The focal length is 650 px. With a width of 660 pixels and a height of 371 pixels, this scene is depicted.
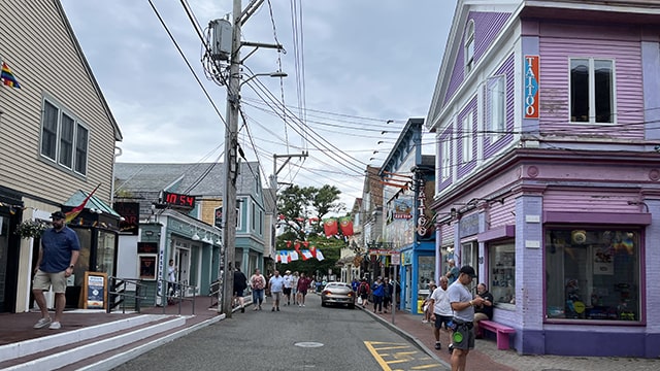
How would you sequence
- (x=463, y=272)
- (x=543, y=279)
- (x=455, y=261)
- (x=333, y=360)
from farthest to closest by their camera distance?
(x=455, y=261)
(x=543, y=279)
(x=333, y=360)
(x=463, y=272)

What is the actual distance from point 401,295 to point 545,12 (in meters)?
19.1

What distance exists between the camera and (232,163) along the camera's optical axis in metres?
19.9

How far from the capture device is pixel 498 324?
1485cm

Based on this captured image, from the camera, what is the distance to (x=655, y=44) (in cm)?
1392

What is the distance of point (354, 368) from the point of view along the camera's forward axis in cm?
1041

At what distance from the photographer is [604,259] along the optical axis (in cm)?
1364

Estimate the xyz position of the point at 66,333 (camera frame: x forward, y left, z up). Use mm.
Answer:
(9008, 3645, -2047)

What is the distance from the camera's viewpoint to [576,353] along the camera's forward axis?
43.0ft

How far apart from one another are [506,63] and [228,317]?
35.0ft

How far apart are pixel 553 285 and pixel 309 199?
6238 cm

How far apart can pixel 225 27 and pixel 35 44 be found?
6022mm

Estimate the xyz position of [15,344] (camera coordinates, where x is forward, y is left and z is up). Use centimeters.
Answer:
(765, 369, -187)

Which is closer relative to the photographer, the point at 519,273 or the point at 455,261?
the point at 519,273

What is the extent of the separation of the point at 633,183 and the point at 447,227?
336 inches

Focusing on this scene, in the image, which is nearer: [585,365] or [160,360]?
[160,360]

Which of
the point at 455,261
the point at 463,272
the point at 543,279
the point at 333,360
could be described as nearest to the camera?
the point at 463,272

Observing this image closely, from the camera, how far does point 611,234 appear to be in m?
13.6

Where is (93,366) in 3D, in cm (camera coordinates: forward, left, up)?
(830, 302, -231)

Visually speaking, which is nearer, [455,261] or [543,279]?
[543,279]

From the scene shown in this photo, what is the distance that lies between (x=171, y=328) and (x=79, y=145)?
6.21 m

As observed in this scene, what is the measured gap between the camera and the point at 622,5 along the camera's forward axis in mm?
13500

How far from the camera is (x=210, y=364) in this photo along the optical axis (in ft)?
32.7
